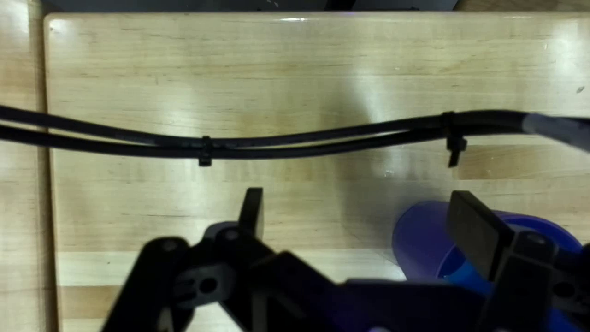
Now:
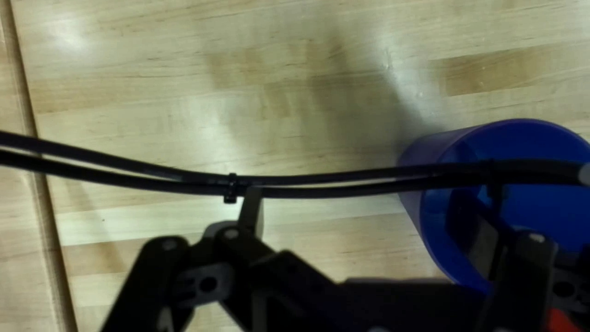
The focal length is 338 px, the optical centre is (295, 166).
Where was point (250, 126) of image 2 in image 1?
[272, 185]
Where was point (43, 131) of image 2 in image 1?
[57, 166]
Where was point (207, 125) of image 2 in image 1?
[230, 179]
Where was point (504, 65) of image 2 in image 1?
[510, 158]
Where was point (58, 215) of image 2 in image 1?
[59, 253]
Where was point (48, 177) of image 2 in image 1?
[55, 213]
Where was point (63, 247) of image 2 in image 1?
[59, 287]
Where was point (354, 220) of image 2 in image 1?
hidden
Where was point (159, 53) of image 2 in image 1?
[192, 105]
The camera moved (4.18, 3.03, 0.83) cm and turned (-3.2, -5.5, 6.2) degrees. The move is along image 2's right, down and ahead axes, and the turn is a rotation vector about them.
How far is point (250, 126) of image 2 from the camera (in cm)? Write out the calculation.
Same point in image 1: (272, 185)
Lens distortion: small
With the camera's turn undone = (272, 185) rotated by (3.2, 5.5, -6.2) degrees = (306, 167)
Parallax in x = 306 - 250 = 56 px
Pixels from centre = 306 - 295 = 11 px
Depth = (focal length × move right - pixels from centre × move ahead) / parallax = (338 × 4.18 - 11 × 0.83) / 56 = (1412.84 - 9.13) / 56 = 1403.71 / 56 = 25.1 cm
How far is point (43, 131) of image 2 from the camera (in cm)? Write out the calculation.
Same point in image 1: (57, 166)
Lens distortion: small
With the camera's turn undone = (57, 166) rotated by (3.2, 5.5, -6.2) degrees = (103, 170)
Parallax in x = 103 - 43 = 60 px
Pixels from centre = 103 - 295 = -192 px
Depth = (focal length × move right - pixels from centre × move ahead) / parallax = (338 × 4.18 - (-192) × 0.83) / 60 = (1412.84 - (-159.36)) / 60 = 1572.2 / 60 = 26.2 cm
